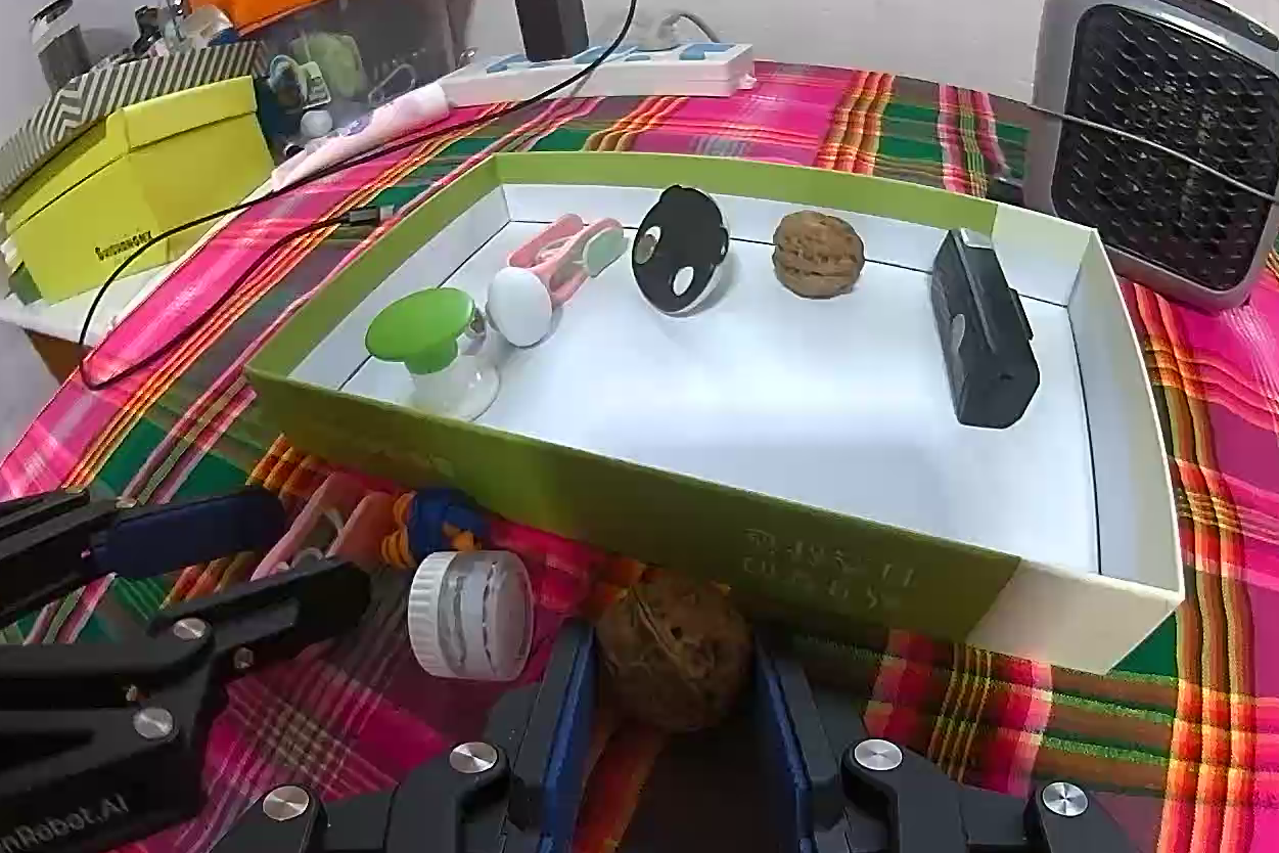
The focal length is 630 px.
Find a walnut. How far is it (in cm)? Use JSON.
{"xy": [677, 663], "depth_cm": 10.5}
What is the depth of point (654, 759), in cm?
11.6
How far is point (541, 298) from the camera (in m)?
0.191
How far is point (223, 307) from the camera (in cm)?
26.6
